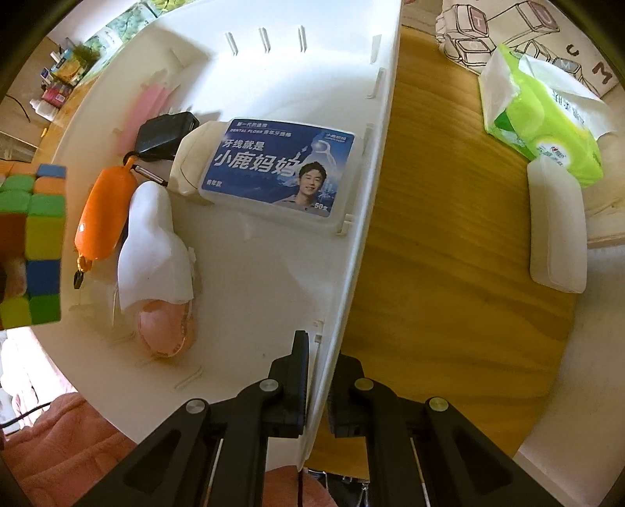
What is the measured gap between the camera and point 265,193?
122 millimetres

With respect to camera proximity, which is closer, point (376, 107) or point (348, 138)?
point (348, 138)

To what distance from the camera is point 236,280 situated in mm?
149

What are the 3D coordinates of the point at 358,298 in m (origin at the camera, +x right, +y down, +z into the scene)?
(0.026, 0.016, 0.154)

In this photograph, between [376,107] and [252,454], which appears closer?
[252,454]

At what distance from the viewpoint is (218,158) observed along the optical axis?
0.127 meters

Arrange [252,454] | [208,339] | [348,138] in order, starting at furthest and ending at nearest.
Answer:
[208,339] > [348,138] > [252,454]

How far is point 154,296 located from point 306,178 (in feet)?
0.371

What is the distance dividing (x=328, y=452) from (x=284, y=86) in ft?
0.979

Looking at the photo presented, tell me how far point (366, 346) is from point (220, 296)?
101mm

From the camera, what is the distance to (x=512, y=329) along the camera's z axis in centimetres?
14.3

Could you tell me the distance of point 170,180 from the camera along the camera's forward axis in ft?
0.461

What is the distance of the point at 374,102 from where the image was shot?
15.2cm

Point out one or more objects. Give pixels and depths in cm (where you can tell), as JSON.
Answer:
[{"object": "black charger", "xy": [164, 133], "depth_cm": 14.4}, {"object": "white tissue", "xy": [152, 250], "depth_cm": 12.3}, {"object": "green tissue pack", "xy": [543, 117]}, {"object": "cube", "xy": [31, 242]}, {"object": "orange pouch", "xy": [104, 215]}, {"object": "white case", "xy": [557, 230]}]

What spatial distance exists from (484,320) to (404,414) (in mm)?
125

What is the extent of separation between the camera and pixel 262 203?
12.3cm

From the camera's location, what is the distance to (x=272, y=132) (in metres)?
0.123

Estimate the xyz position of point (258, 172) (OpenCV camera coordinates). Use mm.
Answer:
(-33, -56, 123)
